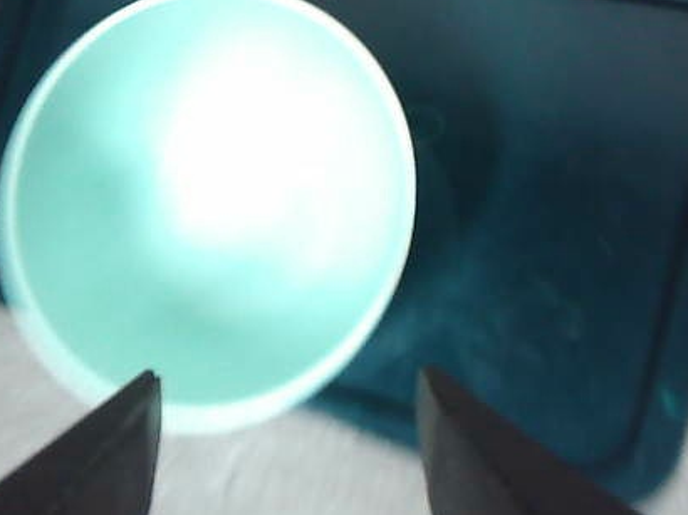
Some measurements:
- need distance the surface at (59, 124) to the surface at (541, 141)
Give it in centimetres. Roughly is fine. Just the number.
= 15
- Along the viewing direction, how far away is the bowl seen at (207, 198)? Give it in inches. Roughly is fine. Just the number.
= 10
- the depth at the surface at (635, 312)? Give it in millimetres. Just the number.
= 232
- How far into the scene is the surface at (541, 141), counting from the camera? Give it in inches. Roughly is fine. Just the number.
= 9
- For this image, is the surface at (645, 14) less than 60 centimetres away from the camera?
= yes
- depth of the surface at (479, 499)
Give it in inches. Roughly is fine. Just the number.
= 4
